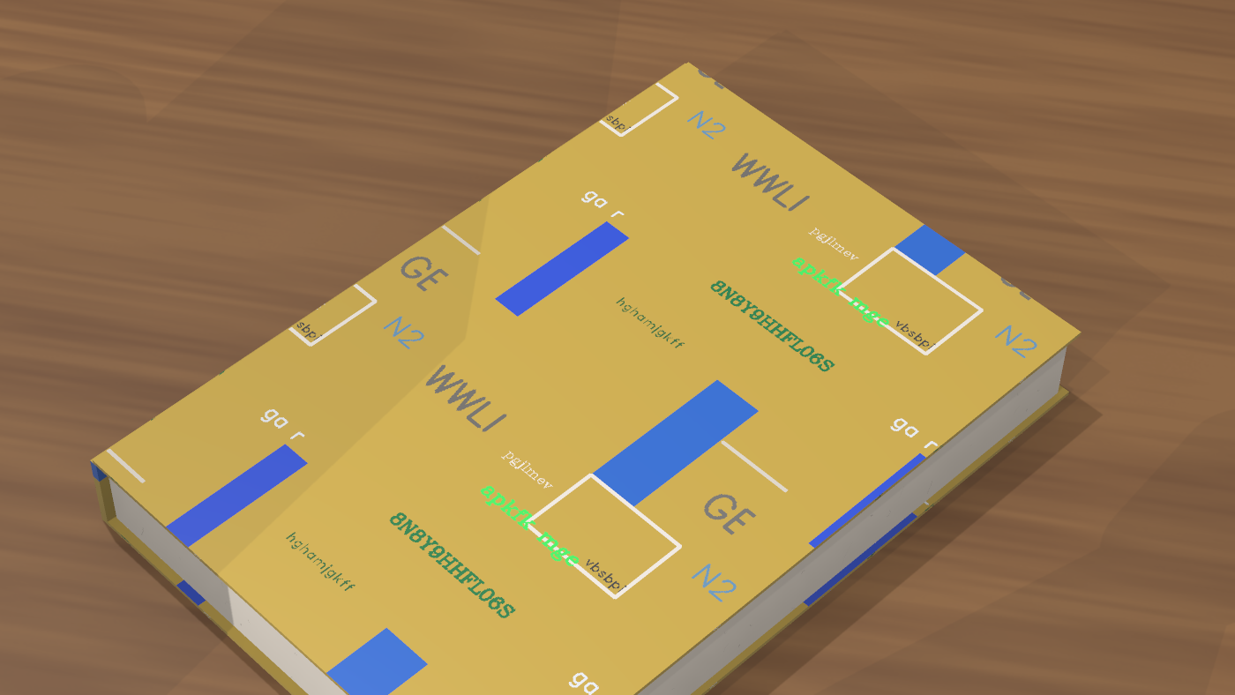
[request] From this vantage point, how far off is the spot at pixel [279, 396]? No need to be exact.
[reply] Roughly 0.57 m from the viewpoint.
[request] For this image, determine the depth of the spot at pixel [433, 266]. No need to be exact.
[reply] I'd estimate 0.59 m.
[request] Is the distance from the camera to the spot at pixel [1112, 142] smaller than the distance from the camera to the book at pixel [591, 422]? Answer yes or no.
[reply] No.
[request] I want to know how far the book at pixel [591, 422] is from the spot at pixel [279, 396]. No need to be exact.
[reply] Looks like 0.06 m.
[request] Calculate the distance from the spot at pixel [1025, 387] to the spot at pixel [480, 584]. No need to be exact.
[reply] approx 0.13 m
[request] Could you check if the spot at pixel [1025, 387] is closer to the camera than 0.2 m? Answer yes or no.
[reply] No.
[request] Compute the depth of the spot at pixel [480, 584] in camera coordinates. No need to be exact.
[reply] About 0.54 m from the camera.
[request] Distance from the spot at pixel [1112, 142] to the spot at pixel [433, 266]? No need to be exact.
[reply] Around 0.17 m, point to point.
